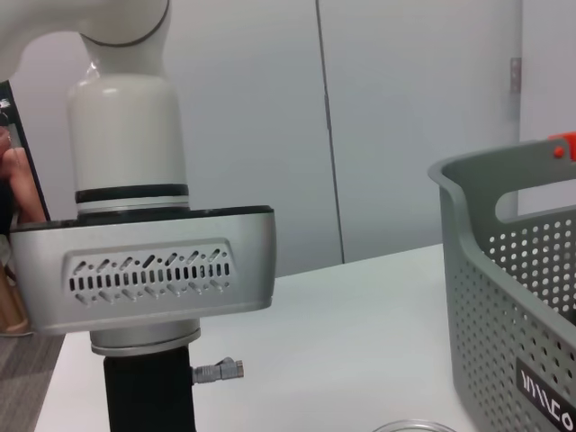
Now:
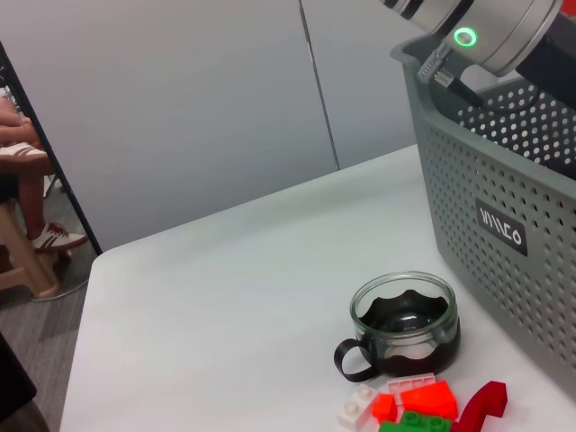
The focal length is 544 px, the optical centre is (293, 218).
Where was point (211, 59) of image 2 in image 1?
[226, 132]
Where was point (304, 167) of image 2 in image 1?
[307, 252]
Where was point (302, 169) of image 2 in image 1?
[305, 253]
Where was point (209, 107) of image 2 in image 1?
[217, 179]
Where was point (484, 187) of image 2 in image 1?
[531, 351]
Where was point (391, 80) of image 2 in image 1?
[409, 176]
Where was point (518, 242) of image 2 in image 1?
[569, 428]
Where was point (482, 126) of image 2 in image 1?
[514, 255]
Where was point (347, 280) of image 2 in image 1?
[348, 405]
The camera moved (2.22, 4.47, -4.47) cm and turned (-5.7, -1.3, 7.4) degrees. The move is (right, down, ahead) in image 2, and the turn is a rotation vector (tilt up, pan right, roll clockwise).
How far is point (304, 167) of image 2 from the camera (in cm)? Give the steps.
In image 1: (307, 252)
Lens distortion: small
Corrected for the turn = (307, 252) rotated by (5.7, 1.3, -7.4) degrees = (320, 195)
Disparity in y = 195 - 167 = 28 px
Pixels from centre = 195 - 218 = -23 px
Depth = (focal length × move down - pixels from centre × move ahead) / disparity = (544 × 4.47 - (-23) × (-4.47)) / 28 = (2431.68 - 102.81) / 28 = 2328.87 / 28 = 83.2 cm
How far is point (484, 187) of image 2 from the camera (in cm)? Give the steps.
In image 1: (531, 351)
Lens distortion: small
Corrected for the turn = (531, 351) rotated by (5.7, 1.3, -7.4) degrees = (553, 264)
Disparity in y = 264 - 187 = 77 px
Pixels from centre = 264 - 218 = 46 px
Depth = (focal length × move down - pixels from centre × move ahead) / disparity = (544 × 4.47 - 46 × (-4.47)) / 77 = (2431.68 - (-205.62)) / 77 = 2637.3 / 77 = 34.3 cm
